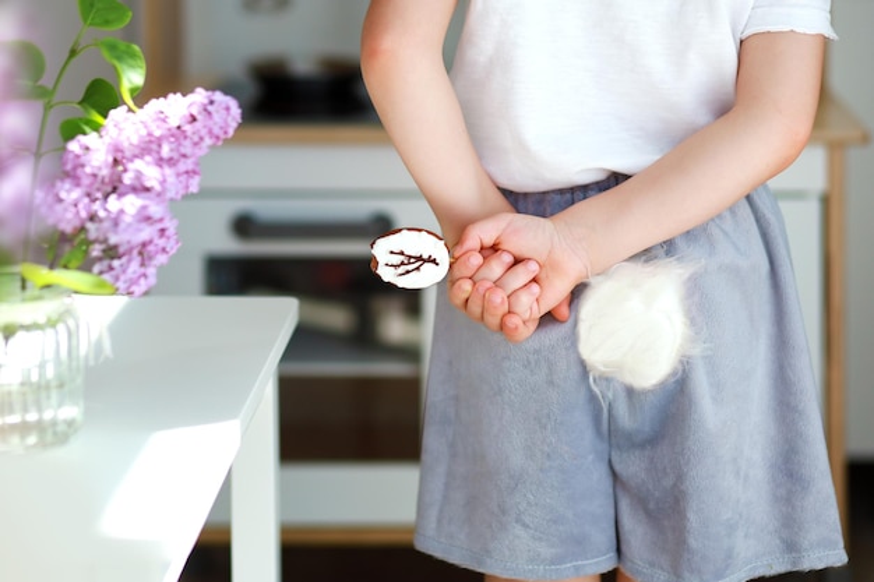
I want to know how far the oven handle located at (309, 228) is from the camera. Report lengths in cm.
261.0cm or so.

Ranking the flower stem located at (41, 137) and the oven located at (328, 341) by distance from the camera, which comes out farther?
The oven is farther.

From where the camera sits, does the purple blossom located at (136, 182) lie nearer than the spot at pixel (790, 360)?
Yes

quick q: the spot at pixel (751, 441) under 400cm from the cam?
Yes

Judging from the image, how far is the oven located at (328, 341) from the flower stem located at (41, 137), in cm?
About 143.7cm, straight-line.

